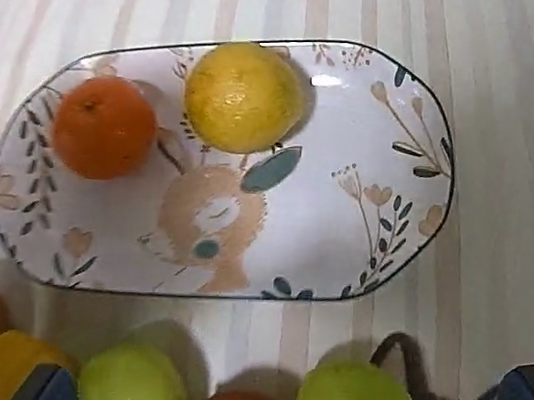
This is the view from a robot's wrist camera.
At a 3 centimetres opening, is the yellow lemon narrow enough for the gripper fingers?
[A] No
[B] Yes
A
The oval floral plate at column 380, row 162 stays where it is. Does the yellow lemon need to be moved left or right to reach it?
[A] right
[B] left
A
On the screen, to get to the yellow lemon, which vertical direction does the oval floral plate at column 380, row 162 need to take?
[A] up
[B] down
A
